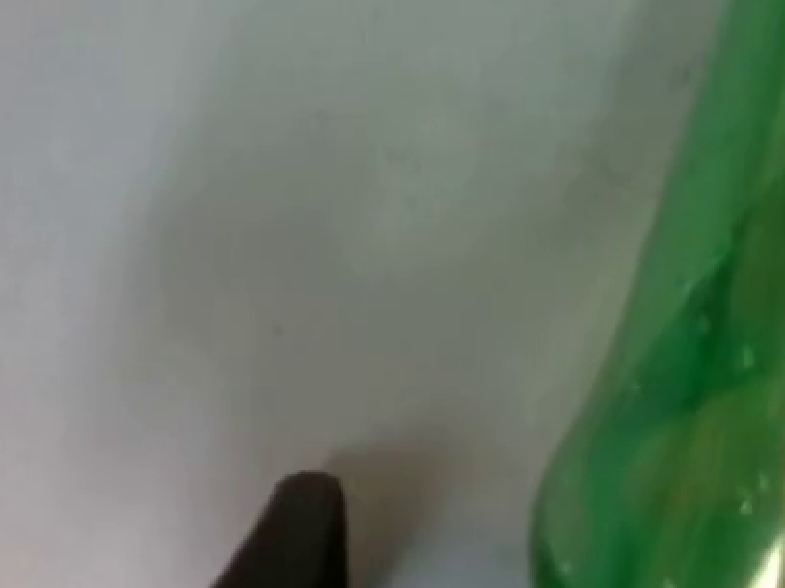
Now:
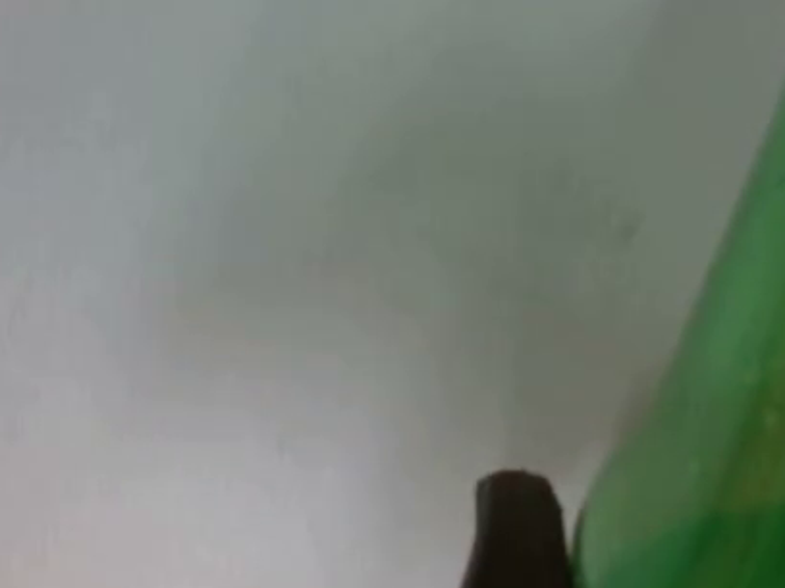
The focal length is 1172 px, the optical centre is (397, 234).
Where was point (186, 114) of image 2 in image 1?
out of view
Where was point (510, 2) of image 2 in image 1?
out of view
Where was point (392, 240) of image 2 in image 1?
[404, 79]
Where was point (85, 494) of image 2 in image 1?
[47, 391]
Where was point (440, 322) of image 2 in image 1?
[463, 179]
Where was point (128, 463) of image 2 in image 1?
[96, 353]
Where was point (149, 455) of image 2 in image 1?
[121, 344]
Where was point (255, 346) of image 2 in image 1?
[243, 211]
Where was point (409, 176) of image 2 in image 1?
[424, 0]
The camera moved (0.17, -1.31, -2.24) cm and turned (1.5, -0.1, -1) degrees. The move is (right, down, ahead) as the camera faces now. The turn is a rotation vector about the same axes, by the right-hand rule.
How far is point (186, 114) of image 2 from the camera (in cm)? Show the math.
Same point in image 1: out of view, so can't triangulate
Depth ~ 13.7 cm
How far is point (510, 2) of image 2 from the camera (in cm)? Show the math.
Same point in image 1: out of view, so can't triangulate
Depth ~ 13.4 cm
